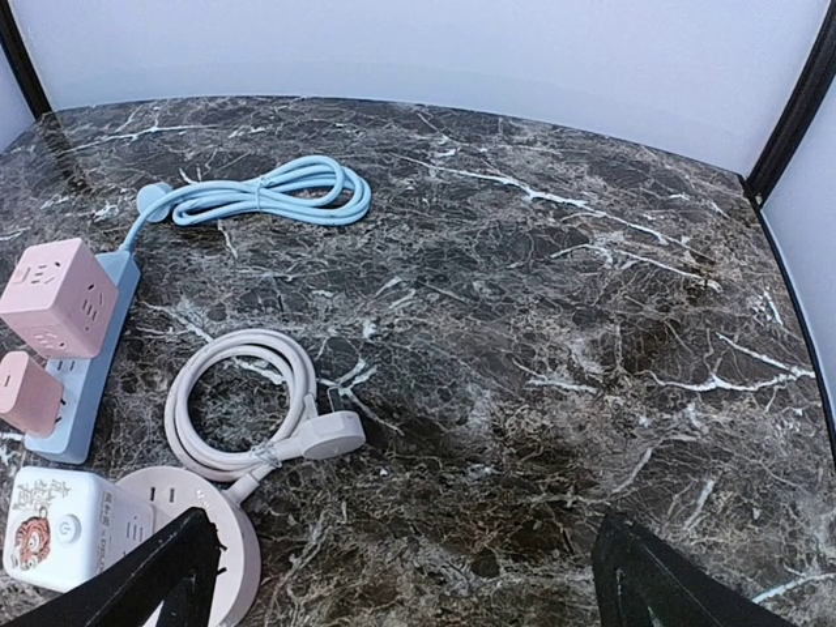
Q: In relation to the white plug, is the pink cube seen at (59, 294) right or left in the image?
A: left
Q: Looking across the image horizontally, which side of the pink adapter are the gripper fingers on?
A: right
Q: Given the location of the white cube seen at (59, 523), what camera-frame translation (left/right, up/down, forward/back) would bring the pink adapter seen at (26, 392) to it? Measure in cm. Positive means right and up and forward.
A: (8.1, -4.2, -6.3)
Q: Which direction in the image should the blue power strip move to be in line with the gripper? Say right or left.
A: right
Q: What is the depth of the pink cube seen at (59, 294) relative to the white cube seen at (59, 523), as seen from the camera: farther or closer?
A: farther
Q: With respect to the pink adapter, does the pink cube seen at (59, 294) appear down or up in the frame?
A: up
